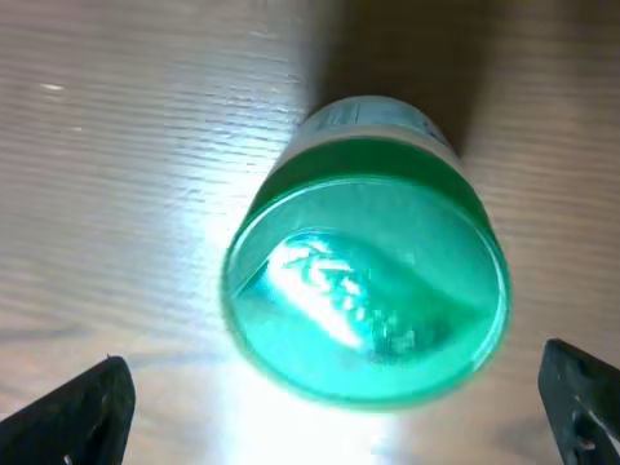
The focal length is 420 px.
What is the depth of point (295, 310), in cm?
9.8
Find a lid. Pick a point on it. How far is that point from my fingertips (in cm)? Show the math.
Where the fingertips would meet: at (324, 384), depth: about 9.5 cm
Lid: at (368, 299), depth: about 9.6 cm
Forward = object depth - fingertip depth = 9.6 - 9.5 = 0.1 cm
Right of the fingertips: about 1.0 cm
Down from the fingertips: about -1.9 cm
Total distance = sqrt(forward^2 + right^2 + down^2) = sqrt(0.1^2 + 1.0^2 + (-1.9)^2) = 2.1 cm
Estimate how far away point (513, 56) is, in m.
0.141
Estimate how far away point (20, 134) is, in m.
0.175
